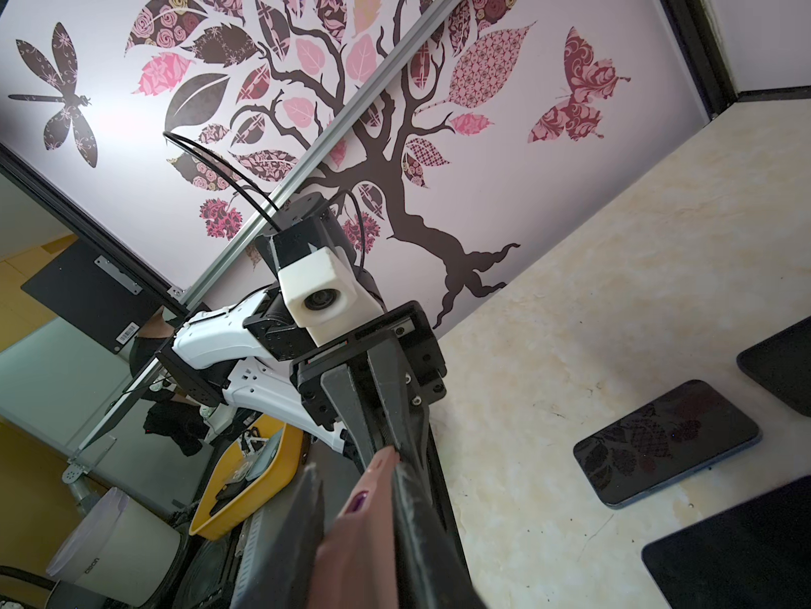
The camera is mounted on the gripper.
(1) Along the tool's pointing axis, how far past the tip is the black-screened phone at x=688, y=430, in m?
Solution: 0.174 meters
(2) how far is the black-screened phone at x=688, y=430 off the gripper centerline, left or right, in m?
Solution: Right 0.326 meters
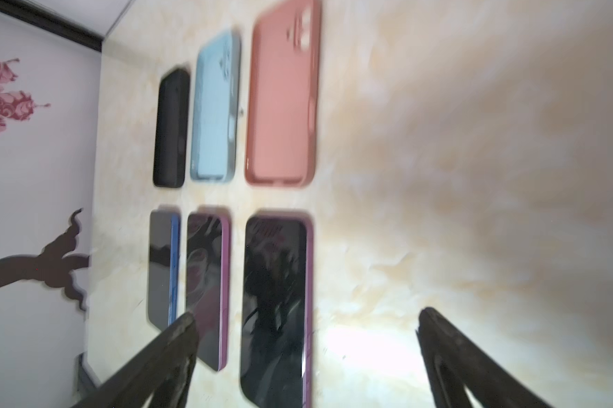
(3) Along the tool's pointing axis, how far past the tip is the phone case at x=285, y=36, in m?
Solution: 0.182 meters
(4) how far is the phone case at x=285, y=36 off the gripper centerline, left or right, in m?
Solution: Left 0.016 meters
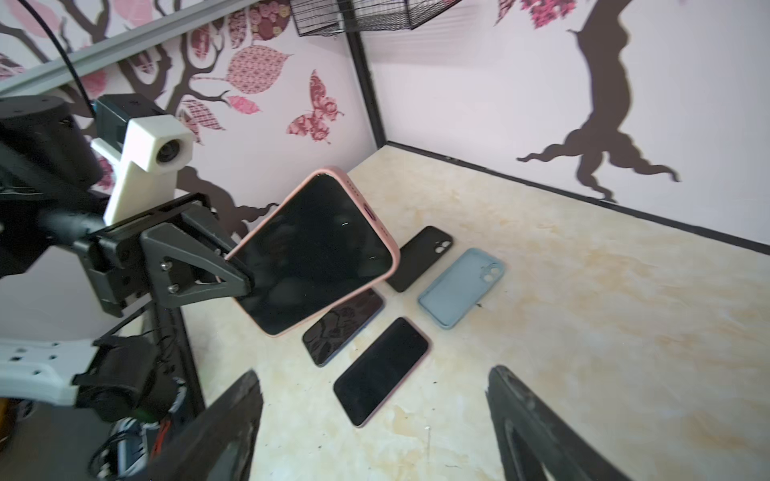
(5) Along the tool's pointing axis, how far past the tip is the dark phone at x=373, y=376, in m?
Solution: 0.197 meters
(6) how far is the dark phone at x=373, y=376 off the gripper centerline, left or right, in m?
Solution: Right 0.002 meters
